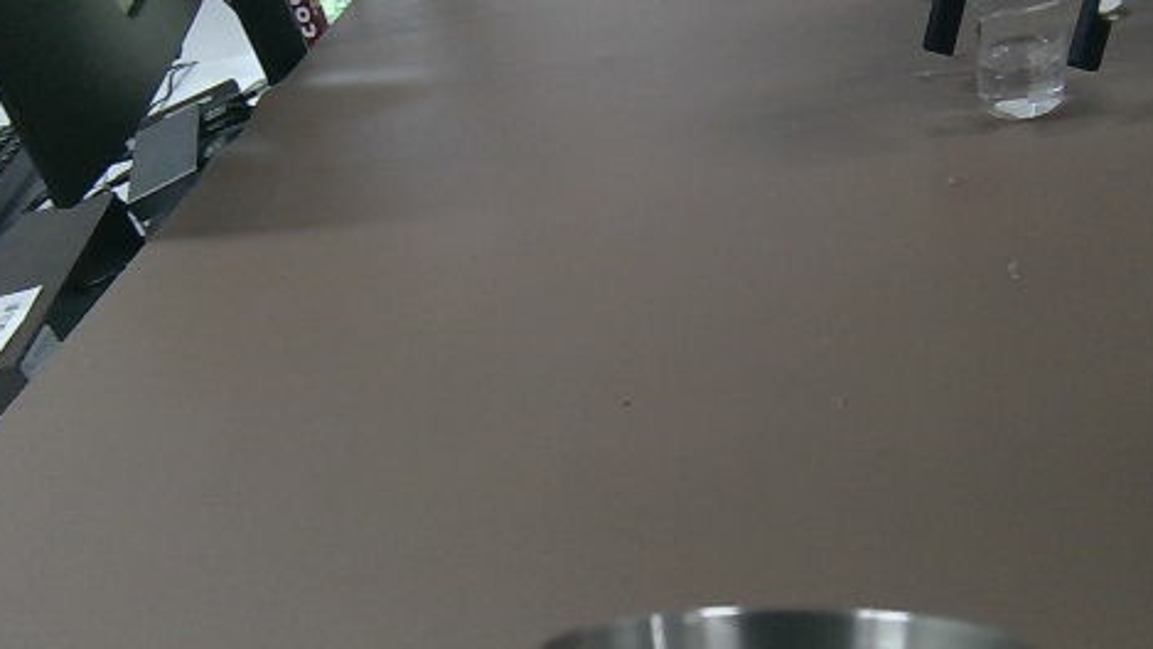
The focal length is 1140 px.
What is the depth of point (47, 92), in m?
0.686
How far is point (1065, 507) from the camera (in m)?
0.401
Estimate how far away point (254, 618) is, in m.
0.442
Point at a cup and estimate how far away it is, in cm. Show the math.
Pixel: (1026, 13)
Endpoints: (977, 46), (1068, 46)
Apparent size = 1068 - 977 = 91 px
Physical size ≈ 4.7 cm
Distance = focal length × physical size / apparent size = 1140 × 4.7 / 91 = 58.9 cm
